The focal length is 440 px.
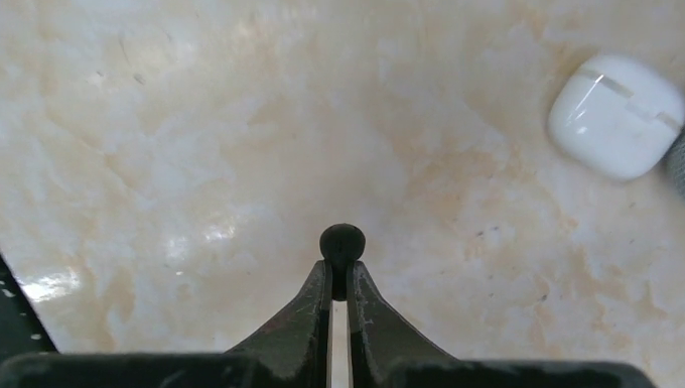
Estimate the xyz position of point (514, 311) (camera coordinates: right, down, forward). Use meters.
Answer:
(0.091, 0.062, 0.225)

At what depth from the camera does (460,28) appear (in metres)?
0.19

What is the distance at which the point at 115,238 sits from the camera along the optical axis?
0.21m

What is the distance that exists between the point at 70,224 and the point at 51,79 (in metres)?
0.07

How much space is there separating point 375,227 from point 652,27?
0.15m

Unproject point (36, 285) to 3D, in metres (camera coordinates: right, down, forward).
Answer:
(-0.147, 0.044, 0.210)

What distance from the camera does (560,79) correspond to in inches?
7.67

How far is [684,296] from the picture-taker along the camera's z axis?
22.7 cm

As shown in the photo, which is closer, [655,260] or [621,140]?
[621,140]

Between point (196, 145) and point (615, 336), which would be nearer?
point (196, 145)

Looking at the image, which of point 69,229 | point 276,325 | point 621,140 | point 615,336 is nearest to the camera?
point 276,325

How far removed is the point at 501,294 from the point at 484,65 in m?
0.12

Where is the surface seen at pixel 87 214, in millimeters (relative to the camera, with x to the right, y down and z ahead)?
(-118, 9, 202)

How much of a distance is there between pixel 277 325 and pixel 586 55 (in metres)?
0.18

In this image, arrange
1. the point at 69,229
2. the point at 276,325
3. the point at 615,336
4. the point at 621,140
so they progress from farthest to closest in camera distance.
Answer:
the point at 615,336 → the point at 69,229 → the point at 621,140 → the point at 276,325

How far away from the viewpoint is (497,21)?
0.19m

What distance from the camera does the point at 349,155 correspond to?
20.0 centimetres

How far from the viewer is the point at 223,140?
7.72 inches

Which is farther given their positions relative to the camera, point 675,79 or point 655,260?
point 655,260

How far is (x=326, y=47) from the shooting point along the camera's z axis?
18.8cm

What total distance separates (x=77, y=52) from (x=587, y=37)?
0.22 meters

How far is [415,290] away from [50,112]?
18.5 cm

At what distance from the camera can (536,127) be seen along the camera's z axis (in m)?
0.20
